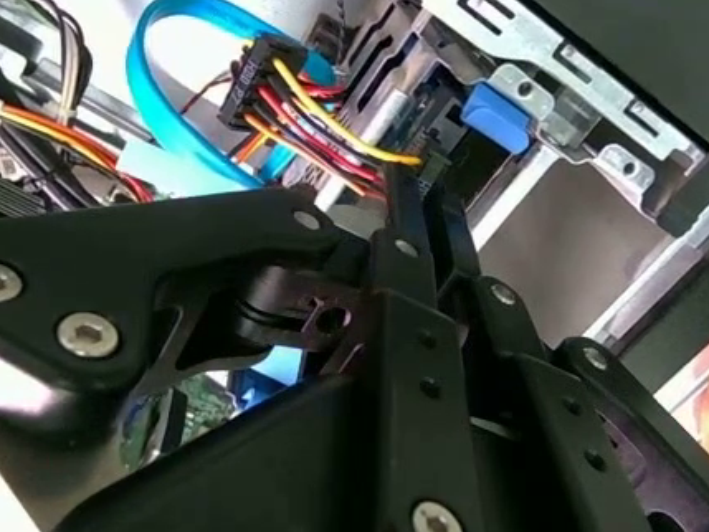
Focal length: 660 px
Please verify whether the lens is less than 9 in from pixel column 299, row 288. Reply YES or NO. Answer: YES.
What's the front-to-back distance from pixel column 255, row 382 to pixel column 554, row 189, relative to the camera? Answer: 3.1 in.
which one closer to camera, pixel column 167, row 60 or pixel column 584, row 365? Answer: Pixel column 584, row 365.
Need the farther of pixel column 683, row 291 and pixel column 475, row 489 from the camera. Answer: Pixel column 683, row 291.
